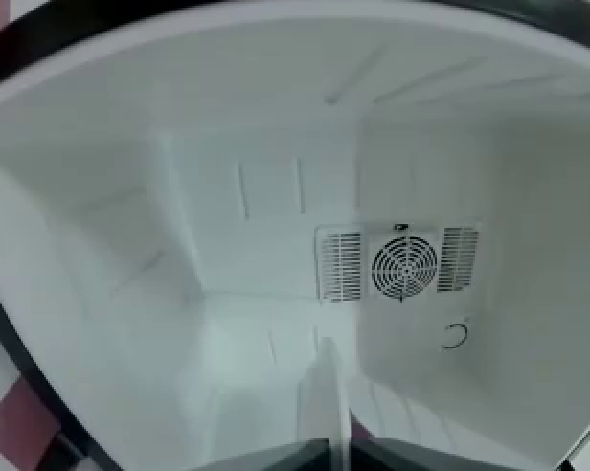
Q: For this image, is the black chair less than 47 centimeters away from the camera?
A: I don't see the black chair anywhere in the frame.
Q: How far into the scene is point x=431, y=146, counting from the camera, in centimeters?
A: 29.8 centimeters
